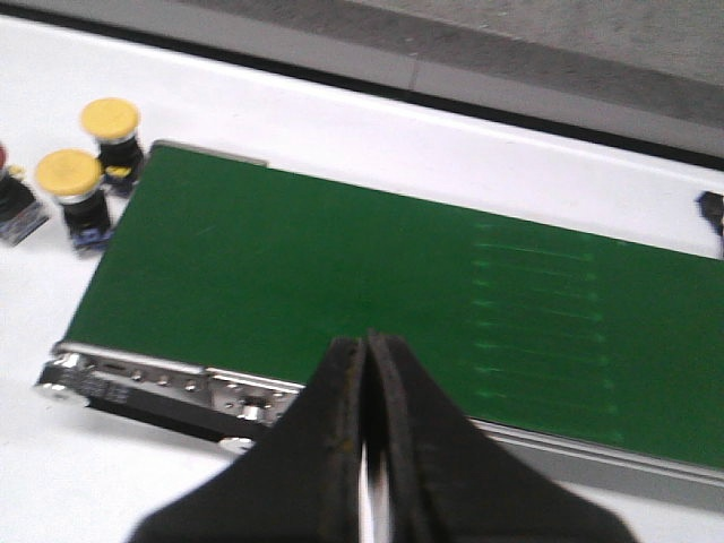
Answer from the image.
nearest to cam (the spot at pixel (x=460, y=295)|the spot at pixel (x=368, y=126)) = the spot at pixel (x=460, y=295)
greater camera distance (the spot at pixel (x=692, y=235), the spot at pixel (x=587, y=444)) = the spot at pixel (x=692, y=235)
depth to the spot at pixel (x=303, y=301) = 0.325 m
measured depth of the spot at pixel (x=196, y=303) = 0.314 m
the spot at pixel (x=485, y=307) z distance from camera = 0.341 m
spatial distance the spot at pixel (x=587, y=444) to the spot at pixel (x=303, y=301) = 0.176 m
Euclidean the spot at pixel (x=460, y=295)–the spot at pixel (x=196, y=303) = 0.157 m
